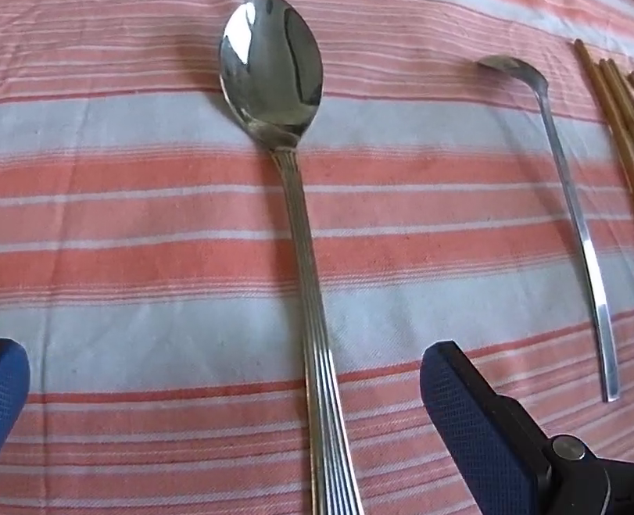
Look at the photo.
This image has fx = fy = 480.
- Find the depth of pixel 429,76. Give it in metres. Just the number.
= 0.213
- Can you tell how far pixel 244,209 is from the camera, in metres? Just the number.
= 0.151
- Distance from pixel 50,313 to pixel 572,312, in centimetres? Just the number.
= 17.9
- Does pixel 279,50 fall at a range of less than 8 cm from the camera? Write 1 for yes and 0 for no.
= 0
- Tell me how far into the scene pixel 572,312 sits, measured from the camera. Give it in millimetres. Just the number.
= 168
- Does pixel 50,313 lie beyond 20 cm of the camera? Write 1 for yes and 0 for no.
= 0
